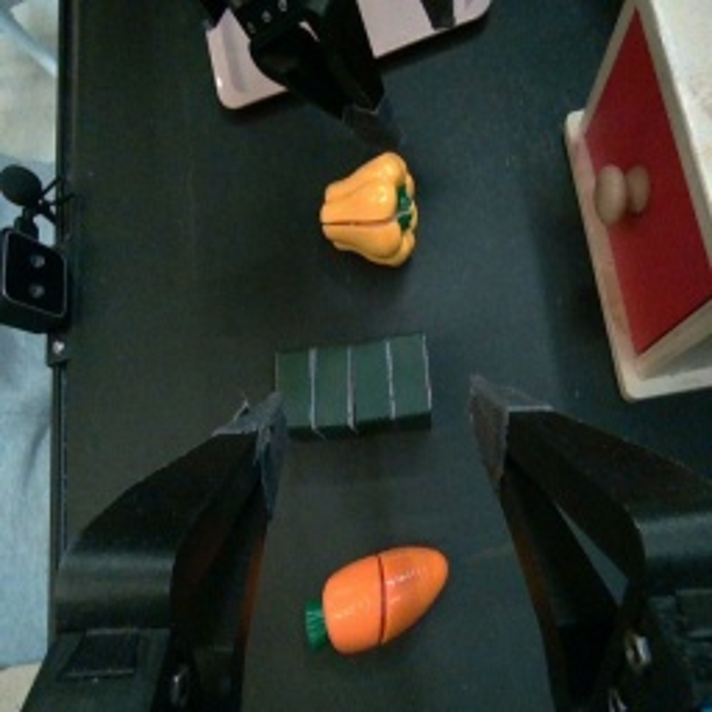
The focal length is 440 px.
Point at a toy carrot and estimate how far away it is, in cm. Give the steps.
Pixel: (368, 602)
Edges: (306, 623), (446, 576)
Size in the image = √((446 − 306)² + (623 − 576)²) = 148 px
True size ≈ 7.8 cm
Distance = focal length × true size / size in the image = 440 × 7.8 / 148 = 23.2 cm
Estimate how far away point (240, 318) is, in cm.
31.2
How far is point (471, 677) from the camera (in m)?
0.24
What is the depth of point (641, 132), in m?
0.22
